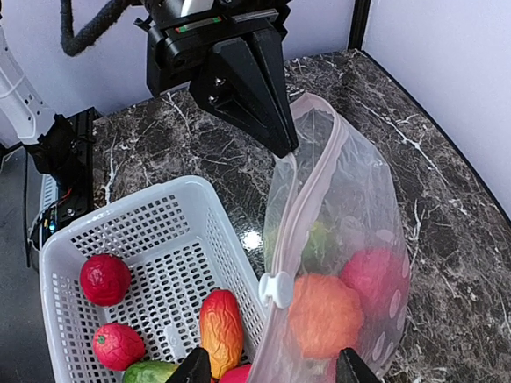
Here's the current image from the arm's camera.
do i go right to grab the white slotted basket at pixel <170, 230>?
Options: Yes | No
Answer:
No
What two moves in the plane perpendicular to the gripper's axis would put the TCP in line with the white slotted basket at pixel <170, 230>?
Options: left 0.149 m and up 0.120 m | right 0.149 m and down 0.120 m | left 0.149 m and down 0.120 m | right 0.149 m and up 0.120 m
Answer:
left 0.149 m and down 0.120 m
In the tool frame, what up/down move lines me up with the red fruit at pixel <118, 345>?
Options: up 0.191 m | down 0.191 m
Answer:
down 0.191 m
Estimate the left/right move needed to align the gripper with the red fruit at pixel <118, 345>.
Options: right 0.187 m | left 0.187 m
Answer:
left 0.187 m
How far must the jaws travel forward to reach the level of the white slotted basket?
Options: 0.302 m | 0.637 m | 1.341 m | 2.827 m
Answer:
0.302 m
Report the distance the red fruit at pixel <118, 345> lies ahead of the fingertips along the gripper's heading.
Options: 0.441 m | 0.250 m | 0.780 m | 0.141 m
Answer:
0.141 m
